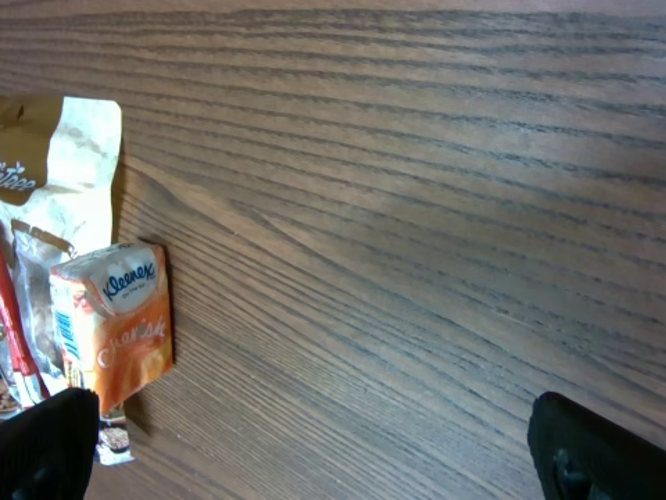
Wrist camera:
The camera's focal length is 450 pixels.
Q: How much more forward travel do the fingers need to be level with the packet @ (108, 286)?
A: 0.107 meters.
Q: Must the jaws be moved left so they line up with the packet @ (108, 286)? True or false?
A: True.
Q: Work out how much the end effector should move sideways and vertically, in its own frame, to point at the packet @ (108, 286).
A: 0.096 meters to the left and 0.030 meters down.
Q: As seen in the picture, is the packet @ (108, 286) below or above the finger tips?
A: Above.
